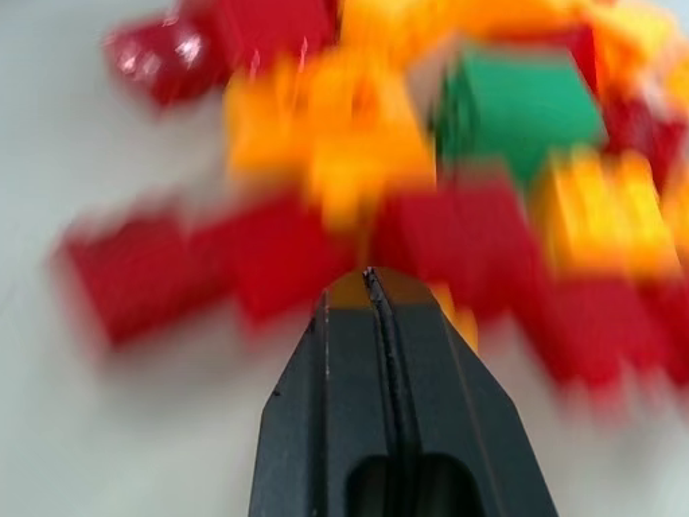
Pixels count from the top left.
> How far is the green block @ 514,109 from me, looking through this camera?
5.4 in
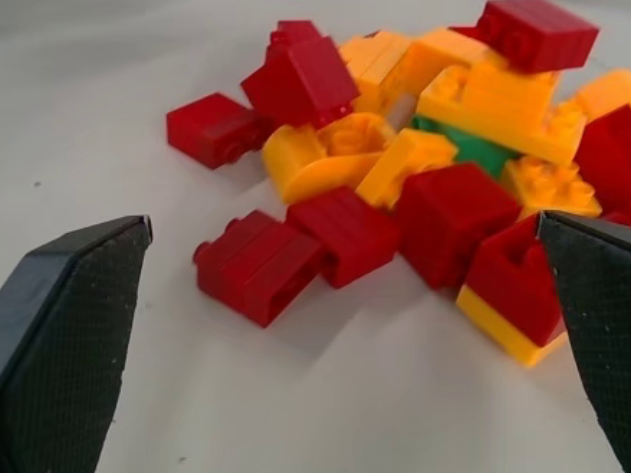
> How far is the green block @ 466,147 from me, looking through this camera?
8.8 in
